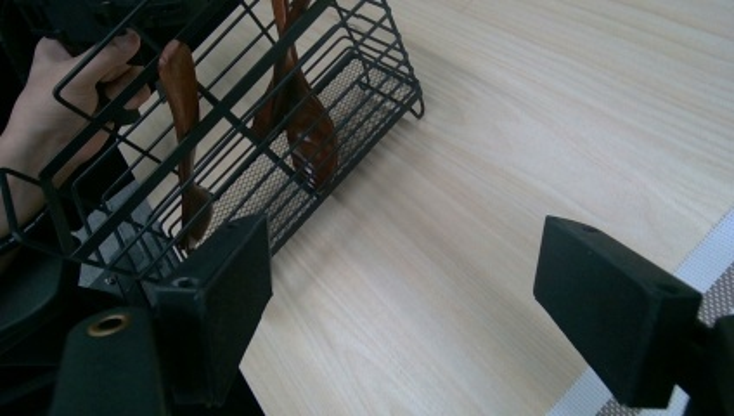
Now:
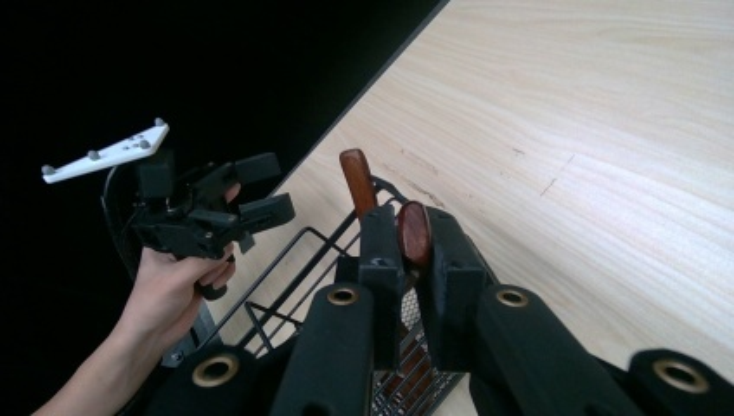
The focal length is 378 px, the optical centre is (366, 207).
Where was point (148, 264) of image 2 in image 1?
[40, 61]
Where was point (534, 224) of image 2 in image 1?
[449, 37]
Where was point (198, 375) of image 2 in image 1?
on the gripper
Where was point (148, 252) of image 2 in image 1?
[42, 48]
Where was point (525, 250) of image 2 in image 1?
[439, 60]
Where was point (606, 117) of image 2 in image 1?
out of view
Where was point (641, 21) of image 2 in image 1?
out of view
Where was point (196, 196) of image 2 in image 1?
out of view
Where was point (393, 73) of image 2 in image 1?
out of view
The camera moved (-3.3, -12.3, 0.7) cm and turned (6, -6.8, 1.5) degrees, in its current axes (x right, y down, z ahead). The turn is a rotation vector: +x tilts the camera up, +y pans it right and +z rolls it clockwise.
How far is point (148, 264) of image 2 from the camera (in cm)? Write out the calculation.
Same point in image 1: (40, 61)
Lens distortion: small
Without the rotation = (40, 61) rotated by (-6, 6.8, -1.5) degrees = (117, 122)
Shift in y = 122 − 264 = -142 px
Pixels from centre = 122 − 207 = -85 px
Depth = (focal length × move down − pixels from centre × move ahead) / shift = (378 × (-12.3) − (-85) × 0.7) / (-142) = (-4649.4 − (-59.5)) / (-142) = -4589.9 / (-142) = 32.3 cm
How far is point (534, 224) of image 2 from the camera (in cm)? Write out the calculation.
Same point in image 1: (449, 37)
Lens distortion: small
Without the rotation = (449, 37) rotated by (-6, 6.8, -1.5) degrees = (489, 75)
Shift in y = 75 − 224 = -149 px
Pixels from centre = 75 − 207 = -132 px
Depth = (focal length × move down − pixels from centre × move ahead) / shift = (378 × (-12.3) − (-132) × 0.7) / (-149) = (-4649.4 − (-92.4)) / (-149) = -4557 / (-149) = 30.6 cm
